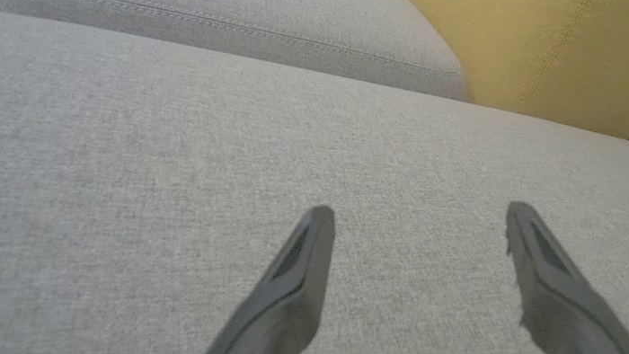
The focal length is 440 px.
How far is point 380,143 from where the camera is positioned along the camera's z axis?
266mm

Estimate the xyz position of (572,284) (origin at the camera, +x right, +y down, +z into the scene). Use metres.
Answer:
(0.045, 0.019, 0.070)

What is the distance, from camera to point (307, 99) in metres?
0.296

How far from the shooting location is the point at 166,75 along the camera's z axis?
27.3cm

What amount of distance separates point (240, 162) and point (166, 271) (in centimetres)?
6.9

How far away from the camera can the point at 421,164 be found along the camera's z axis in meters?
0.257

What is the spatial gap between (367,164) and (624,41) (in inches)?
19.89

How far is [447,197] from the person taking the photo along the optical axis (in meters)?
0.235

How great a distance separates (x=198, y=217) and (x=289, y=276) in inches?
4.13

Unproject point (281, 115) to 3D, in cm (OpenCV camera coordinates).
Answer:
(-1.8, -3.6, 26.4)

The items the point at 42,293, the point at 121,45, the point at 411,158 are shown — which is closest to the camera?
the point at 42,293

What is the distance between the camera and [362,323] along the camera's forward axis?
6.32 inches

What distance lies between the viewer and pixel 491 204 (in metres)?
0.241

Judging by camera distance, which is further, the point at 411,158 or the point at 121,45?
the point at 121,45

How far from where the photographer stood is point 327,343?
15.2 centimetres

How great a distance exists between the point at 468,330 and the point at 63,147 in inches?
6.96

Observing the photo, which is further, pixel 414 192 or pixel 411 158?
pixel 411 158

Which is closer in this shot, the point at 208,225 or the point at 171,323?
the point at 171,323

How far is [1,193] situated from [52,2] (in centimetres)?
32.5

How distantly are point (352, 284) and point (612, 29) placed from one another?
1.806ft

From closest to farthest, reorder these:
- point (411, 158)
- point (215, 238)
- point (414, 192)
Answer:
1. point (215, 238)
2. point (414, 192)
3. point (411, 158)

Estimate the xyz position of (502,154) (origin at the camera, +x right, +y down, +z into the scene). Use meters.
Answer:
(0.138, -0.017, 0.305)

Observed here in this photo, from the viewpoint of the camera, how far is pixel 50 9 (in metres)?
0.431
